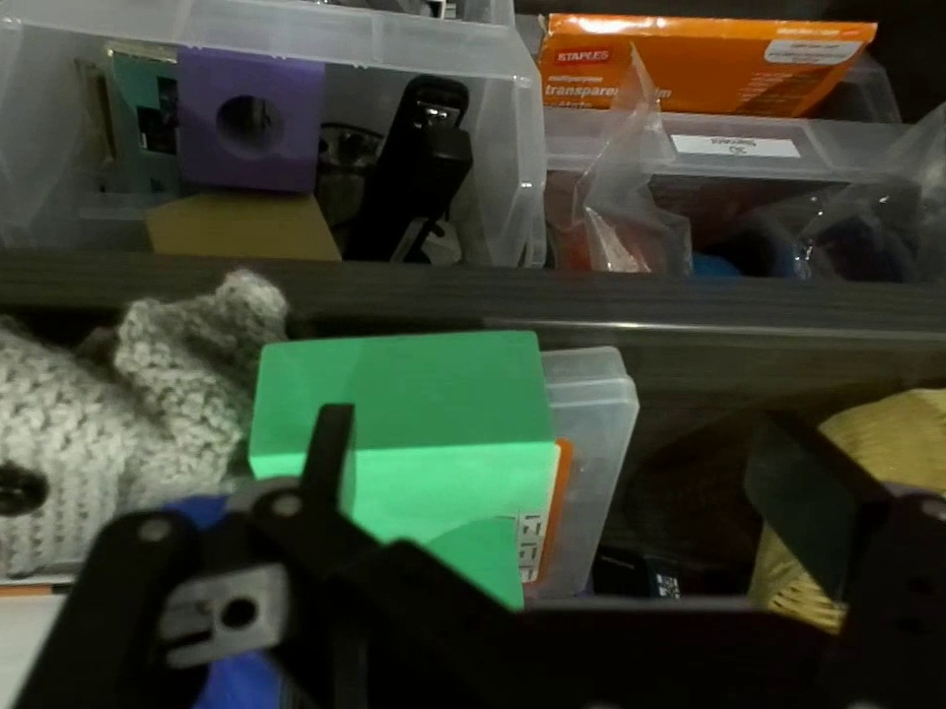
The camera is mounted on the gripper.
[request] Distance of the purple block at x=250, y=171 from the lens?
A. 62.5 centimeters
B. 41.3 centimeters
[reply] B.
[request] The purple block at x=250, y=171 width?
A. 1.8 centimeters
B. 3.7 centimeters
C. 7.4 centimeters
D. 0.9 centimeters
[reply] C.
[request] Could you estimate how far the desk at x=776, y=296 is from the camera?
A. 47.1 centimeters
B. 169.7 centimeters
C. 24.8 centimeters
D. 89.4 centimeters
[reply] C.
